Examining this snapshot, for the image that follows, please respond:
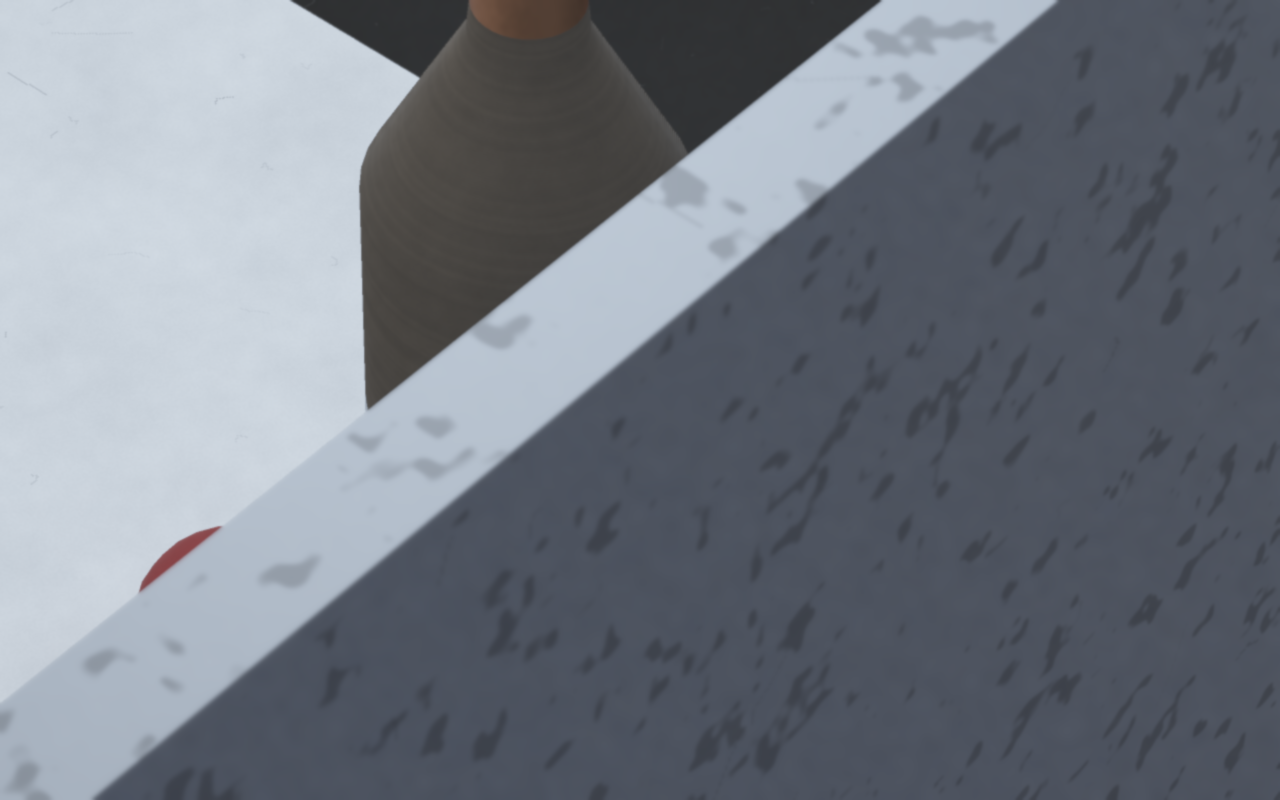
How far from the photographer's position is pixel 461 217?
1108 millimetres

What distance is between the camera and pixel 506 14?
3.548 ft

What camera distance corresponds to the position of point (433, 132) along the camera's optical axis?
110.9 cm

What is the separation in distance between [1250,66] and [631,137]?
1.273 feet

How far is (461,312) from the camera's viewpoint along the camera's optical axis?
111.9 centimetres

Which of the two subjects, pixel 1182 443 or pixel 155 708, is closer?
pixel 155 708

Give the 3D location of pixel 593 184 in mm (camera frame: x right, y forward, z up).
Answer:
(-12, 1106, 55)

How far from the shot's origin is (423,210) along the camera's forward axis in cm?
111.3

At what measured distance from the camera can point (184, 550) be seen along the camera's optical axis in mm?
1289

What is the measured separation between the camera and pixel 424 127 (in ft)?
3.649

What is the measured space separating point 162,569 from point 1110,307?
59.1cm

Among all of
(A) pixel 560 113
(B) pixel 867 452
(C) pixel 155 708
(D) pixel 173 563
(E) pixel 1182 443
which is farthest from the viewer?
(D) pixel 173 563

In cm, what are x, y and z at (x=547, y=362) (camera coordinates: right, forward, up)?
(-1.3, 60.9, 0.5)

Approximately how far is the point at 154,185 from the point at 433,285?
1.241 ft

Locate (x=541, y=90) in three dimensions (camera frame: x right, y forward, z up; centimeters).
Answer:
(-2.5, 109.4, 7.8)

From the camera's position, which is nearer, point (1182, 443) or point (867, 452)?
point (867, 452)

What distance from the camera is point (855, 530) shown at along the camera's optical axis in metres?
0.704

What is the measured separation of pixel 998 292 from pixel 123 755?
201 millimetres

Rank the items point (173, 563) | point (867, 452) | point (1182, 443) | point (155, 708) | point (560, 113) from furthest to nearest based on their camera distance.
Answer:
point (173, 563)
point (560, 113)
point (1182, 443)
point (867, 452)
point (155, 708)

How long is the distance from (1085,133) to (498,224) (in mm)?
420

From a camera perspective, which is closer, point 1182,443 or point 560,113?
point 1182,443

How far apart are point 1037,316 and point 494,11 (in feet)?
1.264

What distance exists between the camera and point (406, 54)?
2.591 meters
